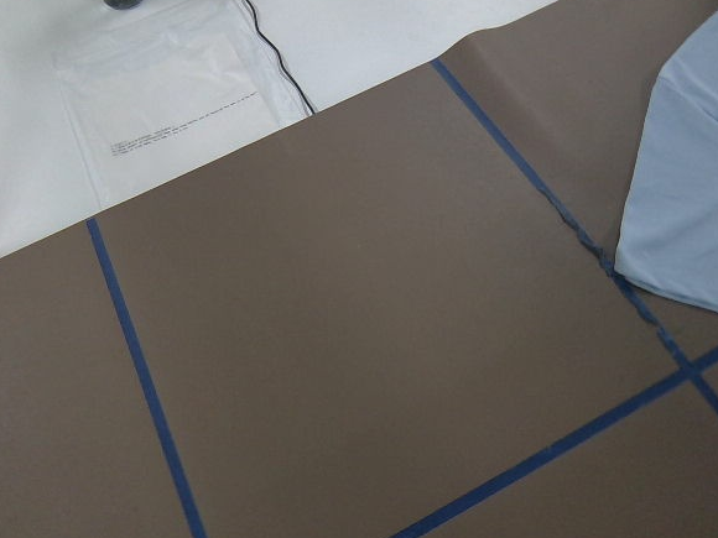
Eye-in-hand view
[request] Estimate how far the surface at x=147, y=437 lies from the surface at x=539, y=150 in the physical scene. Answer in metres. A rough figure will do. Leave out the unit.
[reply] 0.45
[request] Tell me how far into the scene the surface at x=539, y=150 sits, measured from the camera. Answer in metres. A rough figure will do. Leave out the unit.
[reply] 0.58
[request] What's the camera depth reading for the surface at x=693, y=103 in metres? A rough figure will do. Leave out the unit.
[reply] 0.59
